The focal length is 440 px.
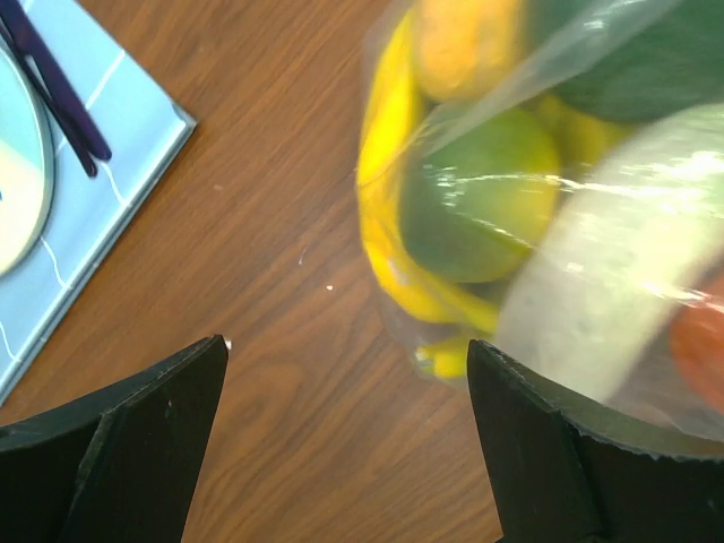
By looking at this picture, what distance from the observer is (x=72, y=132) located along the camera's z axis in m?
0.318

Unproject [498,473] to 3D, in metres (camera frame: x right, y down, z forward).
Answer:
(0.034, 0.052, 0.115)

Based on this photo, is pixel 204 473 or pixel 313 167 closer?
pixel 313 167

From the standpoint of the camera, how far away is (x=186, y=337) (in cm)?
32.0

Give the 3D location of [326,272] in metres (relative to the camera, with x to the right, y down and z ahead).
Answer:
(-0.028, -0.002, 0.290)

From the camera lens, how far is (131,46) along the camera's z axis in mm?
304

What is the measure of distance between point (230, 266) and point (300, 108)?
11.6 centimetres

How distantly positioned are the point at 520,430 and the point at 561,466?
2.0cm

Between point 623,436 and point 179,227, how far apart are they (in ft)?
0.994

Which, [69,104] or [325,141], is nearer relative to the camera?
[325,141]

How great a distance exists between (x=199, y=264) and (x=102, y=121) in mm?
125

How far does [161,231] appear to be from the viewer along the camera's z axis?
12.38 inches

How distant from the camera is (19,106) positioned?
31.9cm

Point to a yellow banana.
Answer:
(390, 226)

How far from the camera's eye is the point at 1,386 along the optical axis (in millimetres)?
356

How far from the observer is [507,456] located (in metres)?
0.108

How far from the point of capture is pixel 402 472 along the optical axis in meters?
0.294

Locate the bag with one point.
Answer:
[543, 226]
